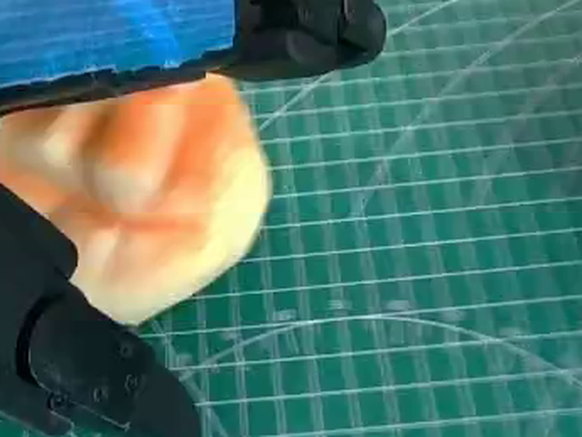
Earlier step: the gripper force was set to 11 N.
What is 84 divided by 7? 12
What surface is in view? A green mat with white grid lines
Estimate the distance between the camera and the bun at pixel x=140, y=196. approx. 16.0 cm
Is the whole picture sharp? No, the picture is somewhat blurry, especially at the left.
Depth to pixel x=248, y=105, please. approx. 21.2 cm
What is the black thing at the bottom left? Part of the gripper
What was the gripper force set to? The gripper force was set to 11 N.
